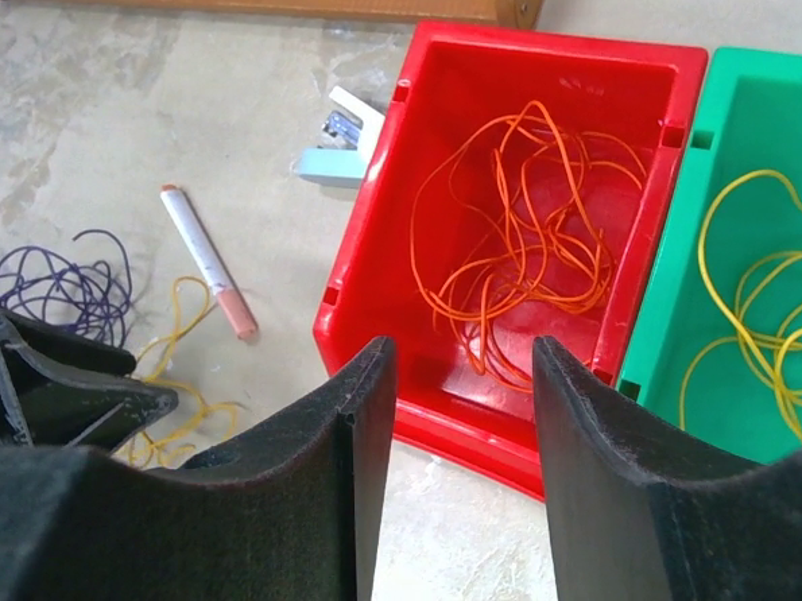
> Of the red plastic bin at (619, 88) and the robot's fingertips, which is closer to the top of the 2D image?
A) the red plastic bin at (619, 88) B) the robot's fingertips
A) the red plastic bin at (619, 88)
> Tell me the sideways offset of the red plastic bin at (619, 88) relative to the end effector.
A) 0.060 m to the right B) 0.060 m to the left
A) 0.060 m to the right
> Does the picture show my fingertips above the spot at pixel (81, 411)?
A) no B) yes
B) yes
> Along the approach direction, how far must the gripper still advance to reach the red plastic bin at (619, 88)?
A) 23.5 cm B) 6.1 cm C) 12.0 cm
C) 12.0 cm
